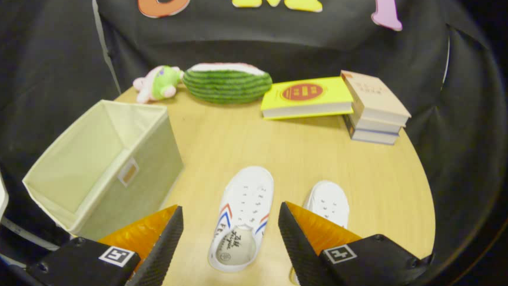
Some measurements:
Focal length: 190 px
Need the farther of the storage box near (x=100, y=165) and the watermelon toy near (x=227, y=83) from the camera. watermelon toy
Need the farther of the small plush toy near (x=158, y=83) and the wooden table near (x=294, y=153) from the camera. small plush toy
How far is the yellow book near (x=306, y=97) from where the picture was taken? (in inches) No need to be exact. 20
